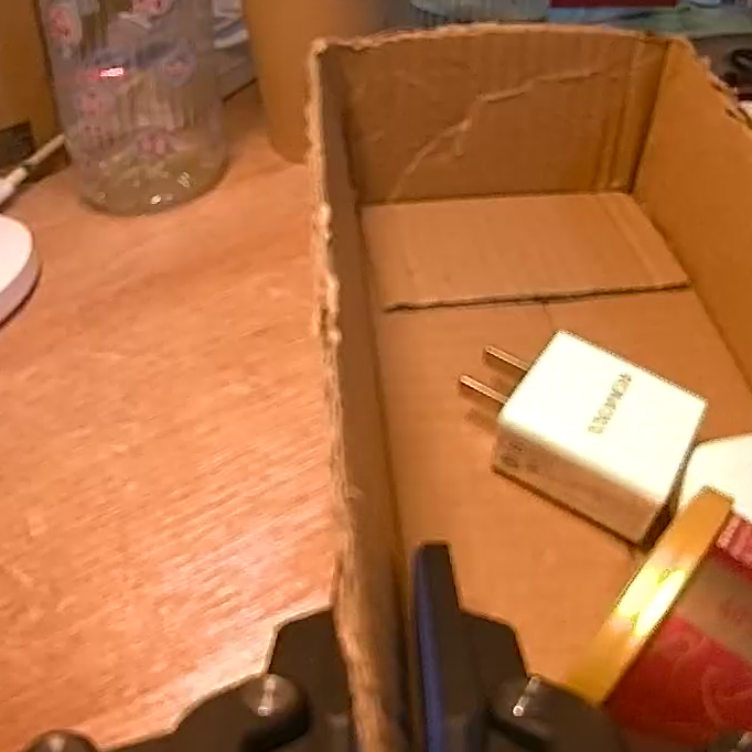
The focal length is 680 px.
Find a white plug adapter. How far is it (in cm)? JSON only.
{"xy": [589, 428], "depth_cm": 14.5}
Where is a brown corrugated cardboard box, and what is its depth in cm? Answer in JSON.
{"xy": [509, 184], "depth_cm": 23.3}
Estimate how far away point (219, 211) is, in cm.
23.7
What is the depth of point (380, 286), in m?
0.204
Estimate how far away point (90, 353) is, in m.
0.190
